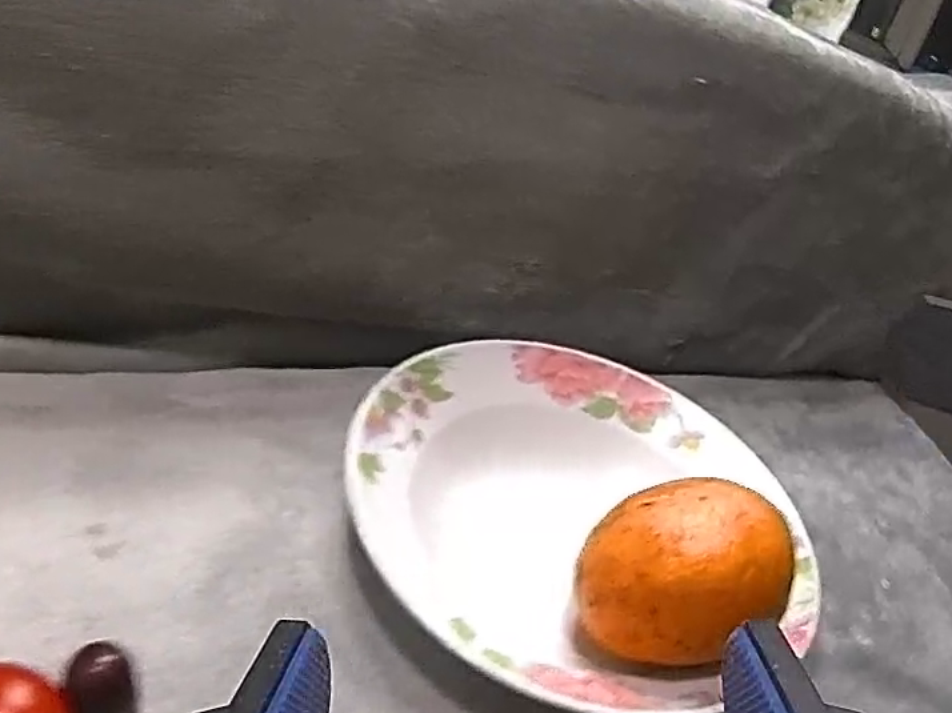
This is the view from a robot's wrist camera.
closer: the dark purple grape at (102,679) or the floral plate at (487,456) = dark purple grape
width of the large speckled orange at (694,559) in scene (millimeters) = 66
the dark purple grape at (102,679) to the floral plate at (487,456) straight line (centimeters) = 17.4
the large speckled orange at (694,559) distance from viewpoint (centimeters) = 22.9
